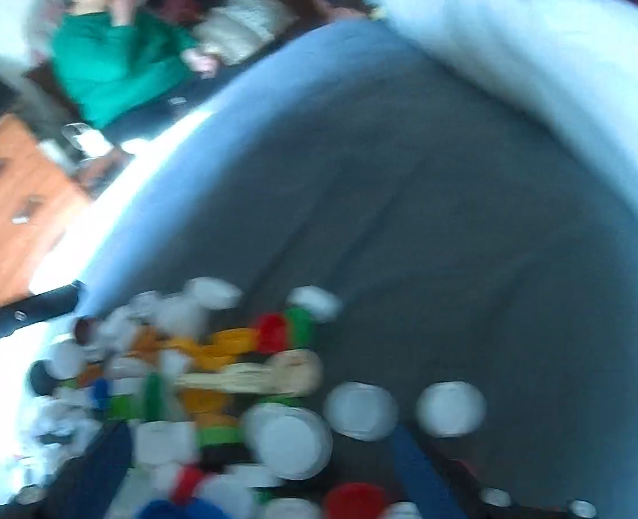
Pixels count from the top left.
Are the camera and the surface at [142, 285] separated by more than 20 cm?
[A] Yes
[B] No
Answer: [A]
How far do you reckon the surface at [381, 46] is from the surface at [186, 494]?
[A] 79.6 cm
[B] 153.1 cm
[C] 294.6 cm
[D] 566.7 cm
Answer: [A]
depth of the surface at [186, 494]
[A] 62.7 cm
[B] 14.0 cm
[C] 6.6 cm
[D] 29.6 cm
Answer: [B]
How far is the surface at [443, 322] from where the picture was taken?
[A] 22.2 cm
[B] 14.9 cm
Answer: [A]
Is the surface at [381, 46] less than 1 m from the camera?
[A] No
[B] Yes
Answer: [B]
